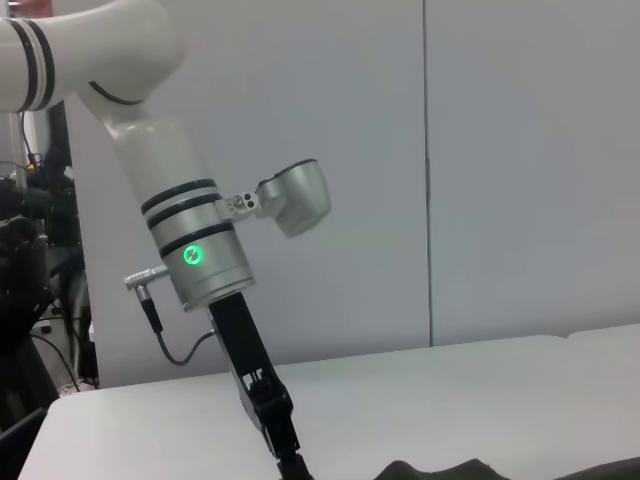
estimated depth of the grey wall at (527, 149)	32.4 inches
the surface at (498, 405) distance to camera	25.9 inches
the surface at (466, 54) z-depth	30.9 inches
straight-line distance the grey wall at (527, 149) to the surface at (498, 405)	12.6 inches
distance the surface at (628, 24) to the surface at (297, 23)	15.3 inches
the surface at (628, 24) depth estimate	32.1 inches
Euclidean distance the surface at (604, 196) to the surface at (466, 54)	9.8 inches
dist the surface at (318, 249) to the surface at (415, 213)	4.8 inches
